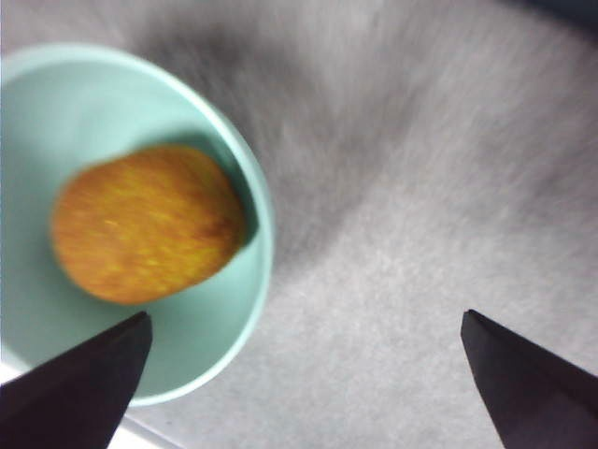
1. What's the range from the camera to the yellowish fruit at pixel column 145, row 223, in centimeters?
14.5 centimeters
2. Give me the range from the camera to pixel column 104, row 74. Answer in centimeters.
14.3 centimeters
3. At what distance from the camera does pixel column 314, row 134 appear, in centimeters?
16.9 centimeters
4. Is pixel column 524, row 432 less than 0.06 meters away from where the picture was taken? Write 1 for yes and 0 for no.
0
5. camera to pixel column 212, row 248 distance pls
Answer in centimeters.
14.9 centimeters
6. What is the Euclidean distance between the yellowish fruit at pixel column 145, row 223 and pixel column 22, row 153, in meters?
0.057 meters
